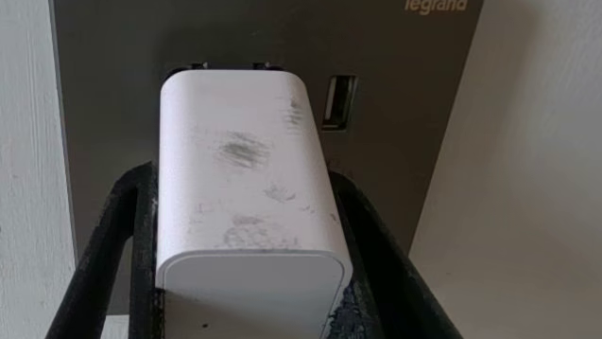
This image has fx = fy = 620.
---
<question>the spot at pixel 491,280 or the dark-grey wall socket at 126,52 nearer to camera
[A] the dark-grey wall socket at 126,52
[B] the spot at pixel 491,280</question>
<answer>A</answer>
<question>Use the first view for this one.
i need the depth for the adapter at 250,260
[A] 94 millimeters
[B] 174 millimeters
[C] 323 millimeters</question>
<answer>A</answer>
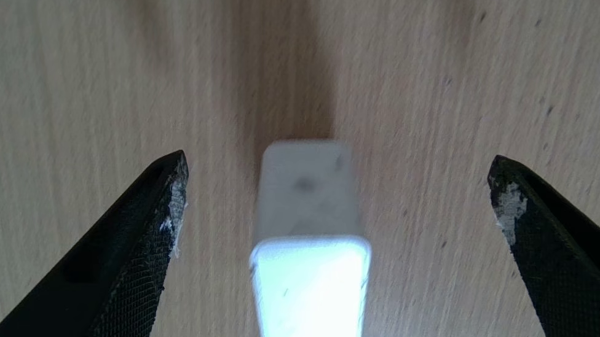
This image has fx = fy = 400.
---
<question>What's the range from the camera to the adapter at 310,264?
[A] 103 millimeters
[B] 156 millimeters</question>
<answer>A</answer>
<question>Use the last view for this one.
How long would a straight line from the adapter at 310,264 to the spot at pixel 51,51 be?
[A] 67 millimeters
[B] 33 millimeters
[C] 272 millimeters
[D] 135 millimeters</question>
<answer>D</answer>
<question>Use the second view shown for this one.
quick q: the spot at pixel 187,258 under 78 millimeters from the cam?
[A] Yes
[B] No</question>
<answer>B</answer>
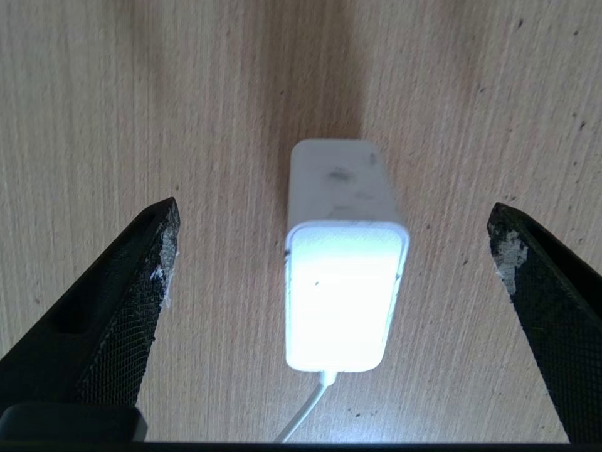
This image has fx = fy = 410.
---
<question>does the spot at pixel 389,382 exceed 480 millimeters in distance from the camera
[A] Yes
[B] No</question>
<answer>B</answer>
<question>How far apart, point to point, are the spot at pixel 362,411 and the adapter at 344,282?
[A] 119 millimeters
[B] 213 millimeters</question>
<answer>A</answer>
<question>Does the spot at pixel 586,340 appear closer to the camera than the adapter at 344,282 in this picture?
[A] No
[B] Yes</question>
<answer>B</answer>
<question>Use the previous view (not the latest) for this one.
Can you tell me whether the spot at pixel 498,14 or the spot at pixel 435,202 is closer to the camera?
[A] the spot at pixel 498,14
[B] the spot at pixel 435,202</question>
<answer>A</answer>
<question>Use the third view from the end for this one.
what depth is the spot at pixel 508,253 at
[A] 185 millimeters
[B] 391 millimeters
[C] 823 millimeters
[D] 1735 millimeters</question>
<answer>A</answer>
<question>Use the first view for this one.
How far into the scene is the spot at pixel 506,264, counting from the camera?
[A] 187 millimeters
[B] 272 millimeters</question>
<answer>A</answer>
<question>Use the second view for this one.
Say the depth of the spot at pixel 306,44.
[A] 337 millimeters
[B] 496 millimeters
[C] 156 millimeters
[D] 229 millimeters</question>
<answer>C</answer>
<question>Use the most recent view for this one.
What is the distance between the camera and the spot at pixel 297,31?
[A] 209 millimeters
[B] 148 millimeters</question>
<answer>B</answer>
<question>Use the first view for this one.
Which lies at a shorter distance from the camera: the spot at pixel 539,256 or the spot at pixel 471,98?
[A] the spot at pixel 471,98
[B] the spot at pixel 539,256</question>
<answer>A</answer>
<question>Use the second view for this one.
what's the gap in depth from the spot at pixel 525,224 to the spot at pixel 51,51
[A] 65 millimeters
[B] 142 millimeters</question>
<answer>A</answer>
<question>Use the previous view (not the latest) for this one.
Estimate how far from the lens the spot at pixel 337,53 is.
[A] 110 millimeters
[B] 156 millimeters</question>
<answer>B</answer>
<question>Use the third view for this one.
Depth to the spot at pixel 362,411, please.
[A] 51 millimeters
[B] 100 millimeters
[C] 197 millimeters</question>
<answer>C</answer>
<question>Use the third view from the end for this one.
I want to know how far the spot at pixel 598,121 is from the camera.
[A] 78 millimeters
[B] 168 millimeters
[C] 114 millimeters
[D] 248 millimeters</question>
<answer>B</answer>
